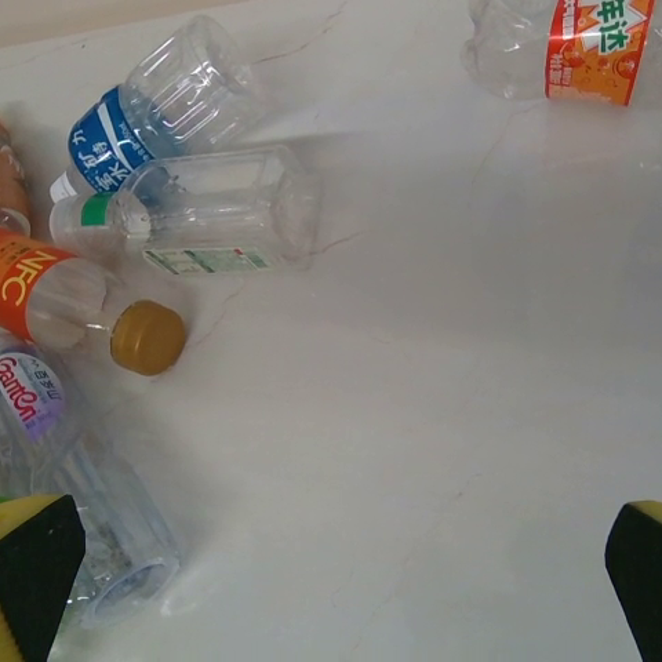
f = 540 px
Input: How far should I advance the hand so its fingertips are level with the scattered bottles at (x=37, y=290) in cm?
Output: 20.5 cm
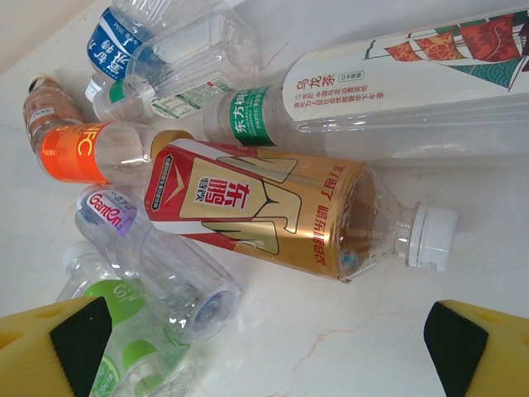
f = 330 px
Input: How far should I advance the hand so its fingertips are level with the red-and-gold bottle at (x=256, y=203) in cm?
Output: 8.4 cm
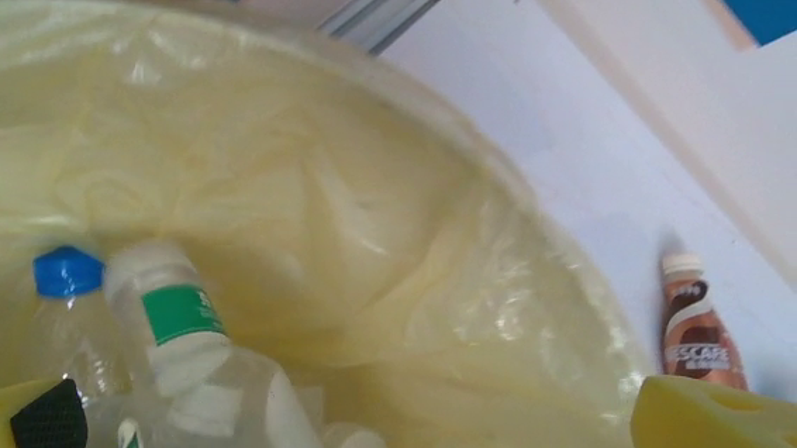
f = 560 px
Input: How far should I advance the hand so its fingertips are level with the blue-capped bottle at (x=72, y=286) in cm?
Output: 13.0 cm
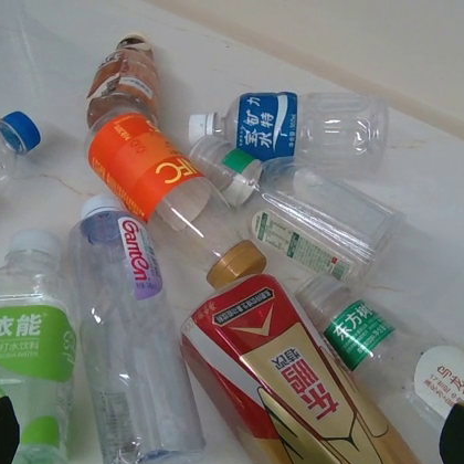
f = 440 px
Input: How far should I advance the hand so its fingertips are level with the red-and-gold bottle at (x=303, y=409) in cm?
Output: 8.1 cm
